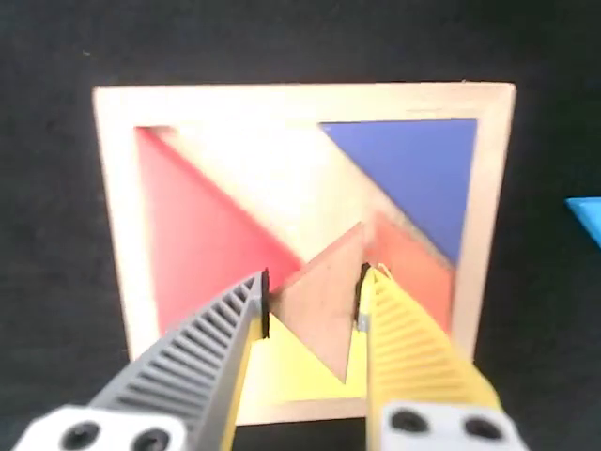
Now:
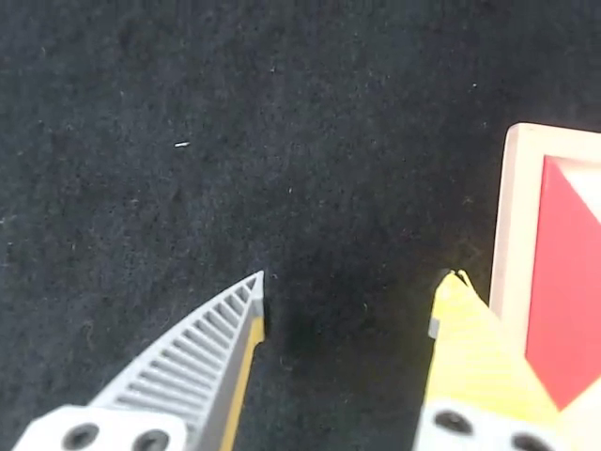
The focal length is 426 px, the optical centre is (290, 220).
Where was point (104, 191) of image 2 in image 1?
out of view
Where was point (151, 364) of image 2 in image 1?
on the gripper
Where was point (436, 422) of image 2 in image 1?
on the gripper
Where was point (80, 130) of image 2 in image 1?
out of view
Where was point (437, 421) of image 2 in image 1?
on the gripper
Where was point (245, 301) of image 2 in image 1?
on the gripper
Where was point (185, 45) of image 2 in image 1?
out of view
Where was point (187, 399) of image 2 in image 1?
on the gripper
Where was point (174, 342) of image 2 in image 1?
on the gripper
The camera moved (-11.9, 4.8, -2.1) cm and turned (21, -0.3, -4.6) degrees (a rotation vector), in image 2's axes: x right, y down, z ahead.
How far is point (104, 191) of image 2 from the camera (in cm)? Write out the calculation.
Same point in image 1: out of view, so can't triangulate
Depth by eye ≈ 14.5 cm
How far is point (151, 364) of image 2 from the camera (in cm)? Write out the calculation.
Same point in image 1: it moves with the camera, so can't triangulate
Depth by eye ≈ 9.1 cm
